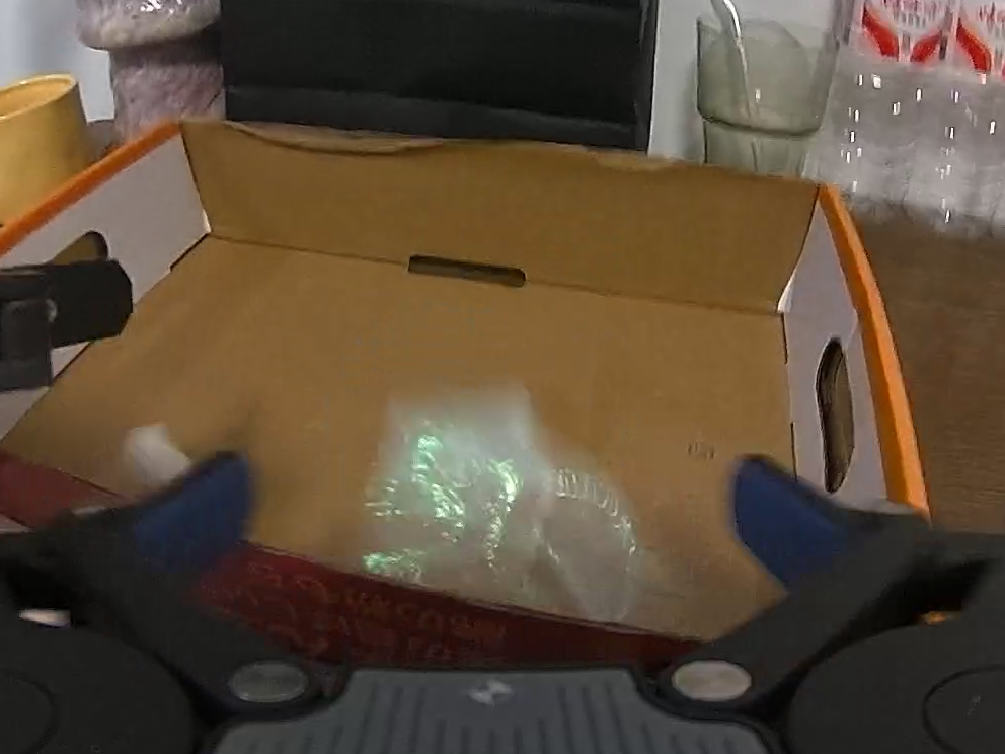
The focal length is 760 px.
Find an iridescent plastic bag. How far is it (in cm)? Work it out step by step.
Pixel: (471, 505)
Edge pixels: (376, 472), (631, 519)
Span in pixels = √((631 - 376)² + (519 - 472)²) = 259 px
Physical span ≈ 9.1 cm
Distance = focal length · physical span / span in pixels = 760 · 9.1 / 259 = 26.7 cm
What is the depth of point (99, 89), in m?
0.619
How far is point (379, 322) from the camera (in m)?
0.340
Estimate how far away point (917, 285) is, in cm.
37.0
